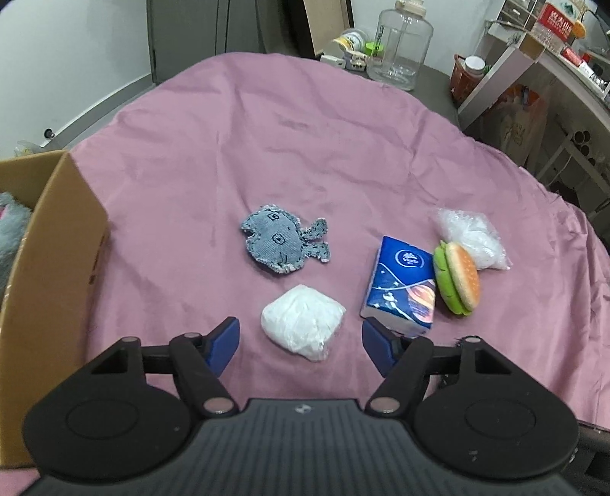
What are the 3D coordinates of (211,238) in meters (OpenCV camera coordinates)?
(-0.071, -0.013, 0.216)

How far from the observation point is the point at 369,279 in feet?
0.72

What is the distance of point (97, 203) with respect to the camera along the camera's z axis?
6.74 inches

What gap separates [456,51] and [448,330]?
86.1cm

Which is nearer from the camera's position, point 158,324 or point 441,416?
point 441,416

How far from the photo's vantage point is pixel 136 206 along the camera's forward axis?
0.740 feet

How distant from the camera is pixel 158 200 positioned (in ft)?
0.76

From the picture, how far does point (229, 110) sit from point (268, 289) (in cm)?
22.6

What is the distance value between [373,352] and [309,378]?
66mm

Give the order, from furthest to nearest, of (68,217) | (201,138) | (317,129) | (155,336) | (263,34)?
(263,34)
(317,129)
(201,138)
(155,336)
(68,217)

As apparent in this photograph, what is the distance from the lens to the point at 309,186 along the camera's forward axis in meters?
0.26

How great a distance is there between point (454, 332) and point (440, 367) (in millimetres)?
136

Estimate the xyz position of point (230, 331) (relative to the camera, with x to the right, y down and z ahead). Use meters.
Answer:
(-0.033, 0.035, 0.126)

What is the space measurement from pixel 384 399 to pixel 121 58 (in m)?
1.53

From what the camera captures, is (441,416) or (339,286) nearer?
(441,416)

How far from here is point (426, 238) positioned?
249 millimetres

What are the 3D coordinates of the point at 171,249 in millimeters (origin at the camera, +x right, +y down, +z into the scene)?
(-103, -4, 208)

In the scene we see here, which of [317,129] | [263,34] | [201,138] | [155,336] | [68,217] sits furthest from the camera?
[263,34]

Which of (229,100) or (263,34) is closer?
(229,100)

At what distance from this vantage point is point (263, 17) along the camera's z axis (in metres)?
0.43

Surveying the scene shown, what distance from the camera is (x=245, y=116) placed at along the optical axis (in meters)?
0.30

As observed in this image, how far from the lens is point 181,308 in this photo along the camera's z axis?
18.5 cm

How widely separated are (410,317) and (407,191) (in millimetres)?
152
